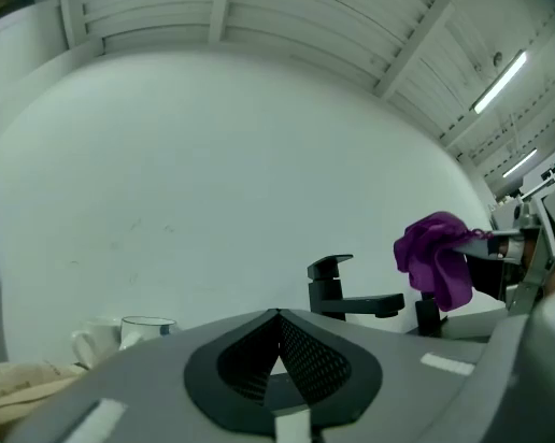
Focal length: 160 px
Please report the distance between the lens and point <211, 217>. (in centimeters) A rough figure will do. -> 30 centimeters
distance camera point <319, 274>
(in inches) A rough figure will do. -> 9 inches
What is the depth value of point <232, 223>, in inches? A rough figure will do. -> 12 inches
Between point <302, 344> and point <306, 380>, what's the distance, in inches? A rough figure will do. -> 1 inch
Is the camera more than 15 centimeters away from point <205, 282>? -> yes
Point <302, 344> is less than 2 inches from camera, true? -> no
